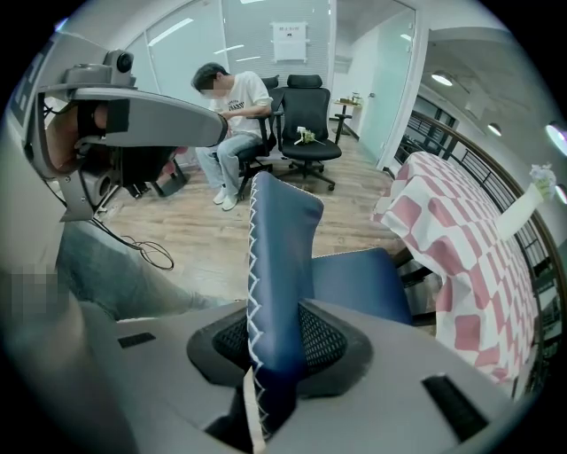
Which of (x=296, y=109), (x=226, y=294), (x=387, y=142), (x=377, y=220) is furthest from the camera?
(x=387, y=142)

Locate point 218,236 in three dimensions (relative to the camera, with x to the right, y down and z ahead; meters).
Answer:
(-0.557, 0.045, 1.072)

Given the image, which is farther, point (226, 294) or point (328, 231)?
point (328, 231)

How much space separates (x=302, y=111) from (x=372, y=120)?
1505mm

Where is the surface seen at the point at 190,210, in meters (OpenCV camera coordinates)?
(-0.994, -0.219, 1.256)

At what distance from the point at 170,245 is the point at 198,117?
140.3 cm

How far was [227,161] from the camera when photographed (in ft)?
2.975

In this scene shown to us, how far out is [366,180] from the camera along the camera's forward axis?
150.3 centimetres

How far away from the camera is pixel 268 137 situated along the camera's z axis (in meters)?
1.124

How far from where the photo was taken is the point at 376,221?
519 mm

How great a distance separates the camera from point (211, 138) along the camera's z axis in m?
0.075

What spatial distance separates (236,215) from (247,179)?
0.441 m

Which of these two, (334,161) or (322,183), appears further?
(334,161)

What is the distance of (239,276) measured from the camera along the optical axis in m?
0.884

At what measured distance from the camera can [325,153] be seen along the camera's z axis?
3.155 feet

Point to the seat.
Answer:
(360, 285)

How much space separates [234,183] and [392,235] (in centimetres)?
151.2

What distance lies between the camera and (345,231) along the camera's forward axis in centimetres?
106.1
